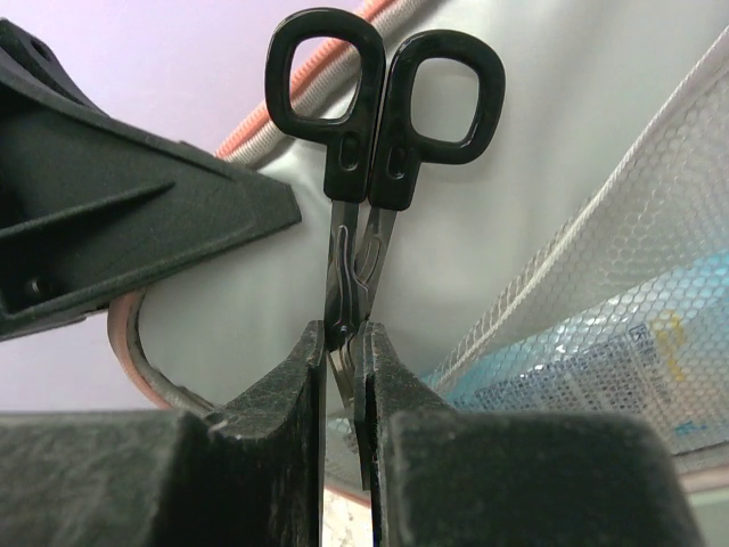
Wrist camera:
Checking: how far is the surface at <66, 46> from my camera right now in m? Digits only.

0.430

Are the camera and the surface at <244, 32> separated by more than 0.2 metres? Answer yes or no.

Yes

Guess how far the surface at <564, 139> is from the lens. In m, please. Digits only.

0.123

